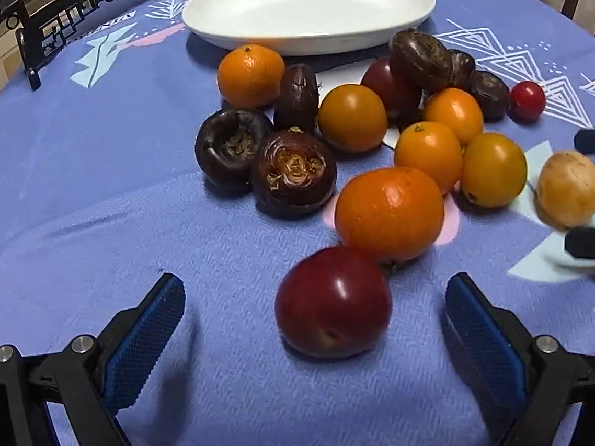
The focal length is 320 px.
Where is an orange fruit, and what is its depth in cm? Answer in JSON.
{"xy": [390, 210], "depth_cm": 11.0}
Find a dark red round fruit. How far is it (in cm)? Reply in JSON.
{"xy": [334, 297], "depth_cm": 9.4}
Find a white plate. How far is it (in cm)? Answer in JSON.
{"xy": [302, 7], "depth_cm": 31.3}
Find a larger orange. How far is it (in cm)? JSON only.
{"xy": [250, 71], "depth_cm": 18.8}
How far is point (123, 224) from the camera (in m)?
0.158
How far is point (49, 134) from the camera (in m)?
0.225
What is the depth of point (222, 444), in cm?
8.9
